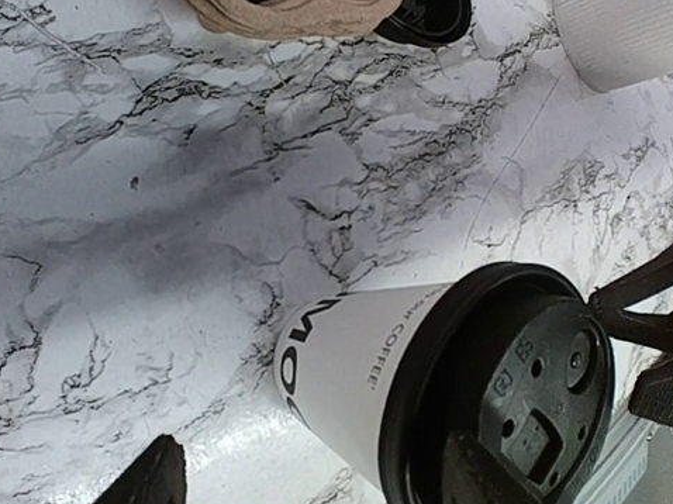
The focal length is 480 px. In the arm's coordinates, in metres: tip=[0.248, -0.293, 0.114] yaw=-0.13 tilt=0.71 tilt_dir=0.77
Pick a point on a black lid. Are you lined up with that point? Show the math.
Black lid: at (432, 17)
Spot straight below the gripper: (193, 365)
Error right in the image ≈ 0.134 m
Error up in the image ≈ 0.184 m
Image right, in the arm's axes = (cos(yaw), sin(yaw)) = (cos(-0.13), sin(-0.13)) = (0.992, -0.130)
Image up, in the arm's axes = (-sin(yaw), cos(yaw)) = (0.130, 0.992)
Move = error right × image right + error up × image up = 0.134 × (0.992, -0.130) + 0.184 × (0.130, 0.992) = (0.157, 0.165) m
Goal = tip + move = (0.248, -0.293) + (0.157, 0.165) = (0.405, -0.128) m
Distance to move = √(0.157² + 0.165²) = 0.228 m
Lined up (within 0.02 m)? 0.228 ≥ 0.02, so no
